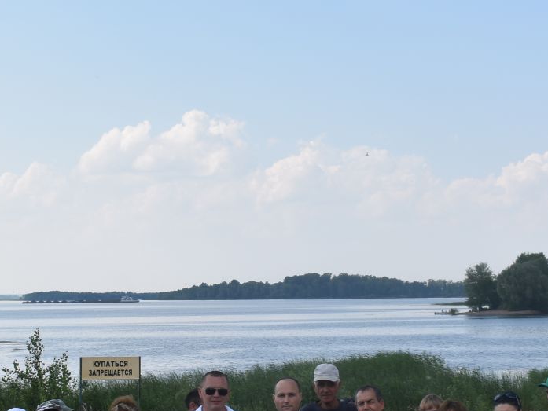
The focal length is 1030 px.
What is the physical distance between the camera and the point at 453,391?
2531 cm

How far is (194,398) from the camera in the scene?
26.4 feet

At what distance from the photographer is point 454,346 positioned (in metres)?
62.7

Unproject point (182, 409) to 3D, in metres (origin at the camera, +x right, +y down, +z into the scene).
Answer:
(-2.09, 4.66, 23.20)

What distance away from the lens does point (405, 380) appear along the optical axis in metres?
26.0

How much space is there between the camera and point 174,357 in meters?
54.9

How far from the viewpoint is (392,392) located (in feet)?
82.6

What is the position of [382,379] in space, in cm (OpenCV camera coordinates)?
(279, 451, 2681)

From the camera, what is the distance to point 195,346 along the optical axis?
65989 millimetres

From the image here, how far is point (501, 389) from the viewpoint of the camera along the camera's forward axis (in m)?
25.8

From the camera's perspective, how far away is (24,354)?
55.5 meters
